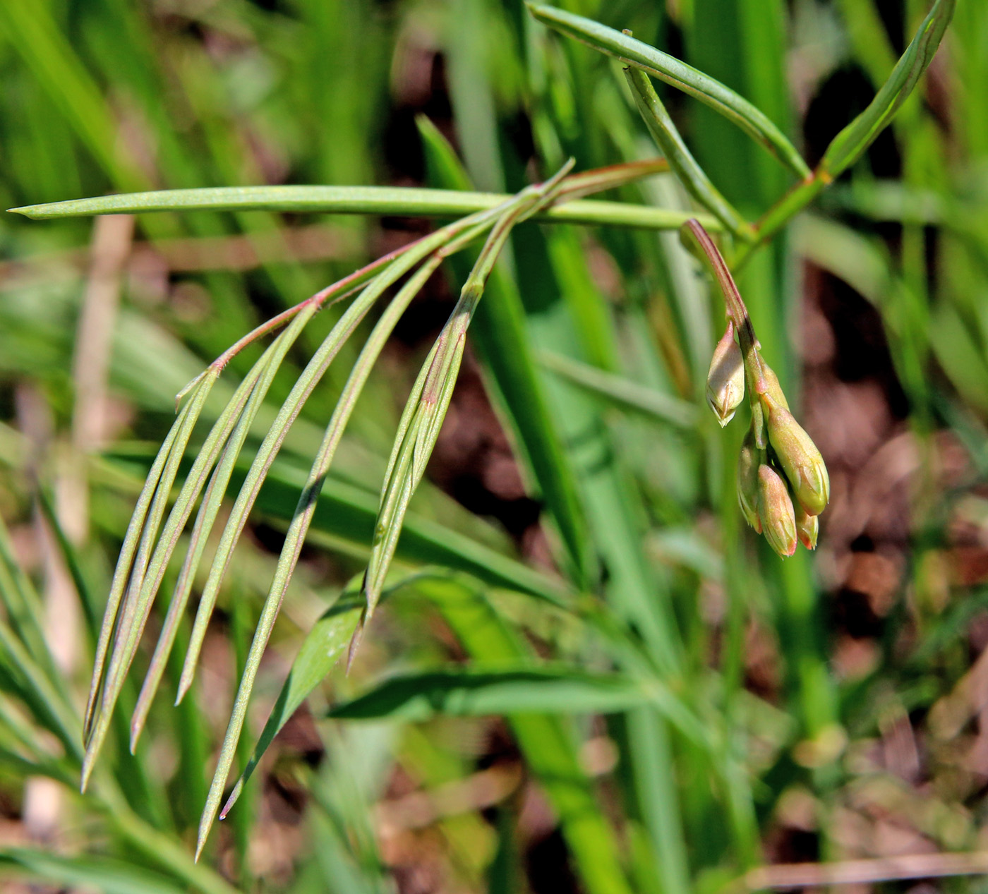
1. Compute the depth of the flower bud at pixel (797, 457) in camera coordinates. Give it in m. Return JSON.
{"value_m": 0.102}
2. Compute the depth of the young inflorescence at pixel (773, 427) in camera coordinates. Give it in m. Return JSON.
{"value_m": 0.103}
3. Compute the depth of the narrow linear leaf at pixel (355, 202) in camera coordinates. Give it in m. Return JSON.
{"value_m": 0.111}
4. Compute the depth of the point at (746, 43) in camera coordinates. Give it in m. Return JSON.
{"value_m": 0.142}
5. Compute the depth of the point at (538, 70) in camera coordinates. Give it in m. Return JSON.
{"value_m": 0.144}
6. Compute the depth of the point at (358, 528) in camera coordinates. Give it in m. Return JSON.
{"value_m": 0.136}
